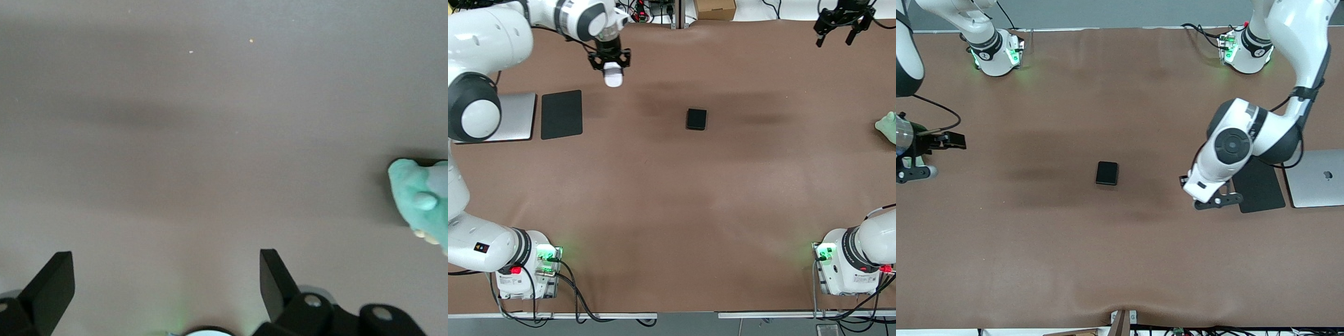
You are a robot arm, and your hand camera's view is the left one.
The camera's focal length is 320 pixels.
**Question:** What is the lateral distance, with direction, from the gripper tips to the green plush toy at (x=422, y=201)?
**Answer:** Just about 31.8 cm to the right.

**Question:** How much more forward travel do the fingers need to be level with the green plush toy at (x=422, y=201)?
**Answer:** Approximately 23.8 cm.

